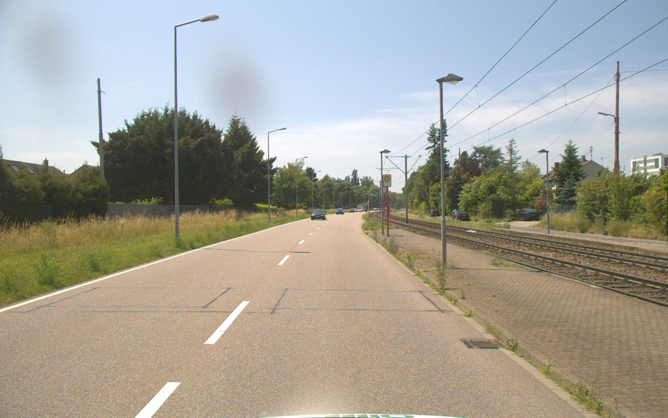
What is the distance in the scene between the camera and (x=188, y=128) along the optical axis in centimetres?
5643

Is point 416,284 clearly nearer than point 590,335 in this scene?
No

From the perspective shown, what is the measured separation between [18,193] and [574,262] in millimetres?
27661

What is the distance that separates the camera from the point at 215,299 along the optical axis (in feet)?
31.6

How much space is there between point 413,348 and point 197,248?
1637 centimetres

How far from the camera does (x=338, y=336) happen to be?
6980mm

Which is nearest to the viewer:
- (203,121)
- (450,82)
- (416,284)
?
(416,284)

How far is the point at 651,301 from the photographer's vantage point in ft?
31.0

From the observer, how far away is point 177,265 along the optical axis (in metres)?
15.2

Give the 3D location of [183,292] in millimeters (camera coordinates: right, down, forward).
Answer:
(-2847, 1512, 10236)

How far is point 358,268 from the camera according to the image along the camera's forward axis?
48.7 ft

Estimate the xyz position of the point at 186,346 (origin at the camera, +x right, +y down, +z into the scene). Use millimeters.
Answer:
(-1716, 1508, 6305)

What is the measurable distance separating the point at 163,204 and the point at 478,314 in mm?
52013

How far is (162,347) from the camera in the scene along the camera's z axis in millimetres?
6306

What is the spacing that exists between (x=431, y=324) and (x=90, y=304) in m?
5.39

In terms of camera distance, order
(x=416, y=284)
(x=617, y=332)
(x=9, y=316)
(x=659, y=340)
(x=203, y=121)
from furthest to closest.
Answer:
(x=203, y=121) > (x=416, y=284) > (x=9, y=316) > (x=617, y=332) > (x=659, y=340)

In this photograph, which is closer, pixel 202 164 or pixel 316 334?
pixel 316 334

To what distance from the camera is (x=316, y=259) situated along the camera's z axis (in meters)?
17.3

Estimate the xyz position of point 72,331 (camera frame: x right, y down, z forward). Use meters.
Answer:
(-3.37, 1.51, 7.09)

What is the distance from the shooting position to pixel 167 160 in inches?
2119

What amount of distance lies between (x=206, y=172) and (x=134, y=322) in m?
50.7

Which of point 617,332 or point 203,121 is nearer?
point 617,332

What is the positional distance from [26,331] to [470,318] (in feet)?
19.7
